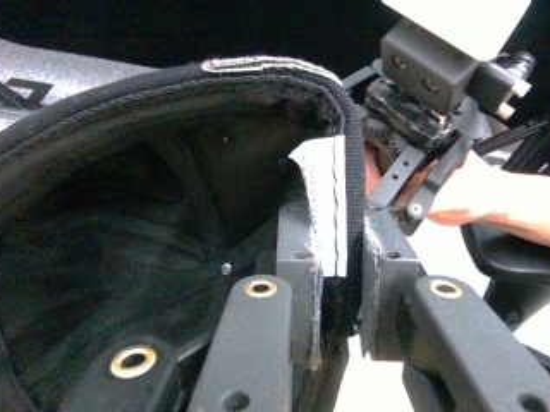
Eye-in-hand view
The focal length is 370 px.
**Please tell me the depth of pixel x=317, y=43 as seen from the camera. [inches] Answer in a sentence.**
The camera sees pixel x=317, y=43 at a depth of 41.4 in.

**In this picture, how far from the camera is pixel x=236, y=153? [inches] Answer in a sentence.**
Looking through the camera, pixel x=236, y=153 is about 5.7 in away.

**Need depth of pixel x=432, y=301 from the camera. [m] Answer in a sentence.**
The z-distance from the camera to pixel x=432, y=301 is 0.066 m.

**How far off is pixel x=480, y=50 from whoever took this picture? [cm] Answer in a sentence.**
Along the camera's viewing axis, pixel x=480, y=50 is 15.5 cm out.

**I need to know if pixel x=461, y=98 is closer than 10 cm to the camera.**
Nope.

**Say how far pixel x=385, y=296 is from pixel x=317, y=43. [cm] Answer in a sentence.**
The 3D distance between pixel x=385, y=296 and pixel x=317, y=43 comes to 109.1 cm.

